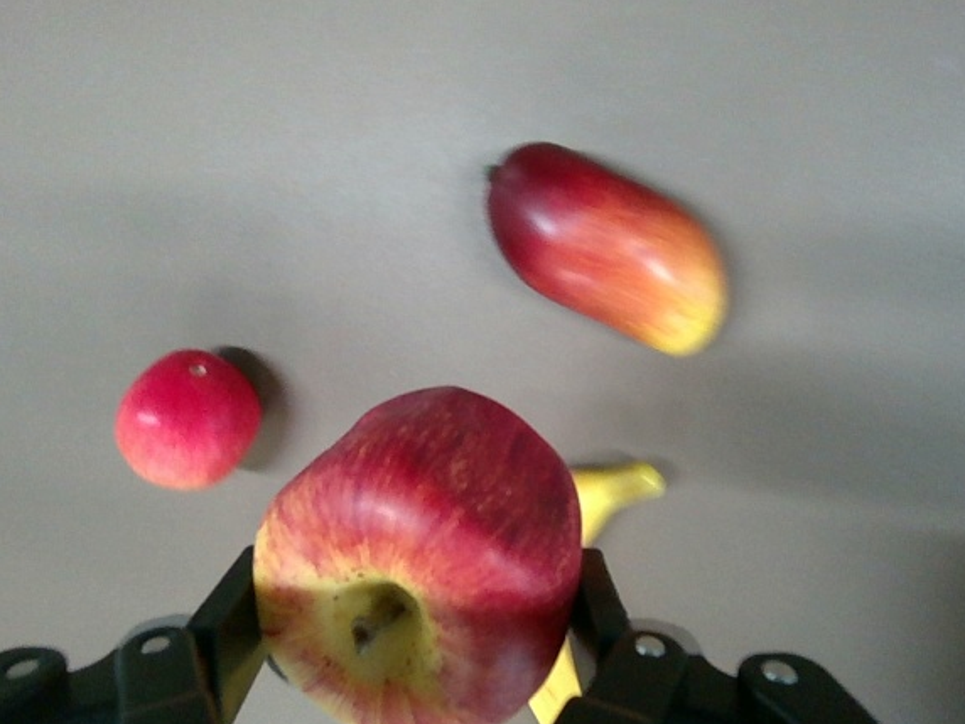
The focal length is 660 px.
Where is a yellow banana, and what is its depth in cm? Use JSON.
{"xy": [609, 488], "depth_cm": 32.5}
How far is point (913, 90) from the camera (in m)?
0.276
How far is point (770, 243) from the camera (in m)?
0.304
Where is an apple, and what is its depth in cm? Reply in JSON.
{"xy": [417, 556], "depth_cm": 11.5}
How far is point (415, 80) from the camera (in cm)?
33.9
